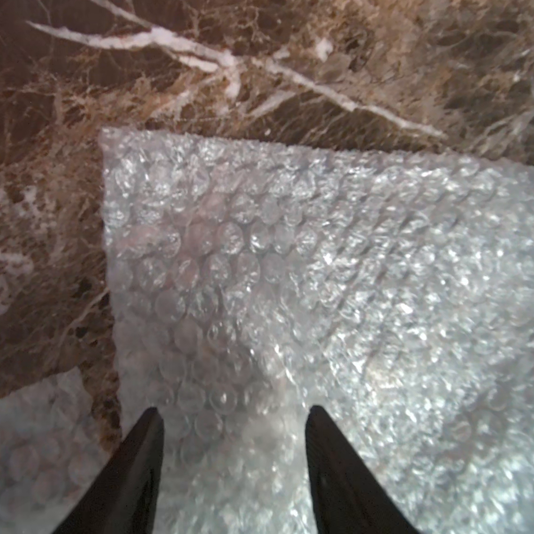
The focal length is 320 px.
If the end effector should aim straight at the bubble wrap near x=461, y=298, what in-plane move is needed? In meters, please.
Shift it 0.094 m to the right and 0.011 m up.
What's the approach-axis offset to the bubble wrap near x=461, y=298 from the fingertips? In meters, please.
0.044 m in the pointing direction.
